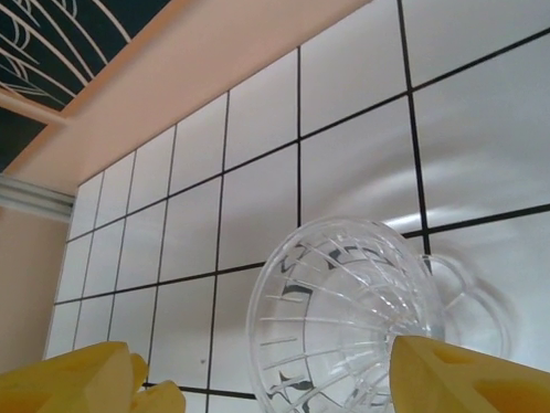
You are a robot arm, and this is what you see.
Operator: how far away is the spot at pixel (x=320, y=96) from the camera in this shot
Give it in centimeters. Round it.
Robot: 36 cm
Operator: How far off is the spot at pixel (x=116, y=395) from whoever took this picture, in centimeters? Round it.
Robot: 8 cm
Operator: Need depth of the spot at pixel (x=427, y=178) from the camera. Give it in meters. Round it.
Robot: 0.27 m
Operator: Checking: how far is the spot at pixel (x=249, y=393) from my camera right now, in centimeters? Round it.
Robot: 33 cm
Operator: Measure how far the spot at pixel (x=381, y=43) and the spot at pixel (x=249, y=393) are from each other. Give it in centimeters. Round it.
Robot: 28 cm
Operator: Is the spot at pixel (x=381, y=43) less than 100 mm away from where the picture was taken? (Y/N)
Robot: N
